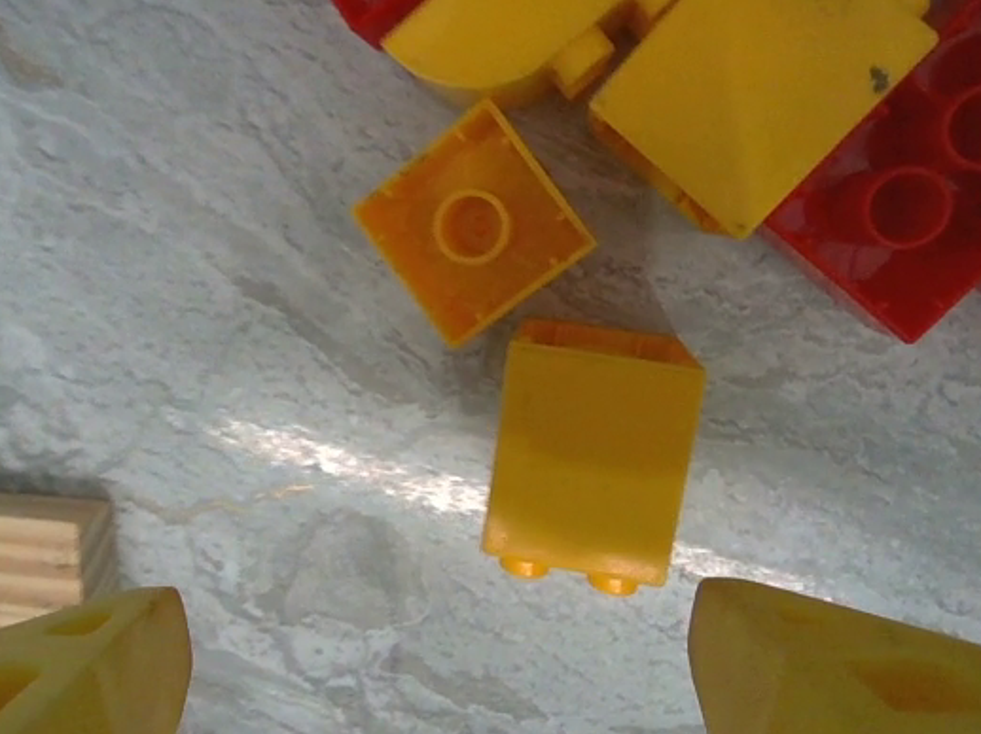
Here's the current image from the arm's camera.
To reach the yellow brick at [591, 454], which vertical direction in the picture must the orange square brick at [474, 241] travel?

Down

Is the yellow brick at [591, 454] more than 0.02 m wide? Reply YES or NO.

YES

